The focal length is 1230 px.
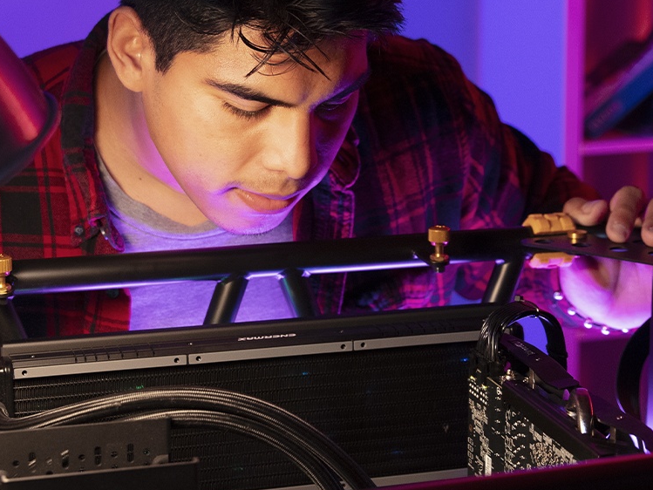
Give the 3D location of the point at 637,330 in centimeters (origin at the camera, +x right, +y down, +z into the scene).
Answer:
(25, 7, 105)

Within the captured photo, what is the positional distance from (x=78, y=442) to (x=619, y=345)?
1.82 meters

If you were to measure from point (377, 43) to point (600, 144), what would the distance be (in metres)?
0.68

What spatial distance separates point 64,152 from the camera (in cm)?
150

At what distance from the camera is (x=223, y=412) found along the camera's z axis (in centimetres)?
80

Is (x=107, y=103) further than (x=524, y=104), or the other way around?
(x=524, y=104)

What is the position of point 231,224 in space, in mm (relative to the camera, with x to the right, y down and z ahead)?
(-99, -21, 1274)

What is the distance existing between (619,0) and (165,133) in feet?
4.52

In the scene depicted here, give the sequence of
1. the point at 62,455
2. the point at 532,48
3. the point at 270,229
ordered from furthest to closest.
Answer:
the point at 532,48 → the point at 270,229 → the point at 62,455

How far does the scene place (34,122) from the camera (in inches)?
18.8

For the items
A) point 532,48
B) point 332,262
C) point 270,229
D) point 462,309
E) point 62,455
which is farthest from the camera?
point 532,48

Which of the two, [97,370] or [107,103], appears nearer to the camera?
[97,370]

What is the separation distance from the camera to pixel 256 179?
1.13 metres

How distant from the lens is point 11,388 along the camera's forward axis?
0.79m

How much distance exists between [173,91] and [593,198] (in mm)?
598

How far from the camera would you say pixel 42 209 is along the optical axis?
1.54 metres

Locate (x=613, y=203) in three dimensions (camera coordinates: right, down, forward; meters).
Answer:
(0.25, -0.04, 1.13)

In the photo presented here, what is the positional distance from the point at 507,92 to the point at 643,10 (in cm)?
30

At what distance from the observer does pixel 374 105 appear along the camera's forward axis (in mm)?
1686

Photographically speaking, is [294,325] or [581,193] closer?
[294,325]

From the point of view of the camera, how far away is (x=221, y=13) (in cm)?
112

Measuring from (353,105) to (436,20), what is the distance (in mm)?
1365

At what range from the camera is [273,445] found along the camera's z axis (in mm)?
809
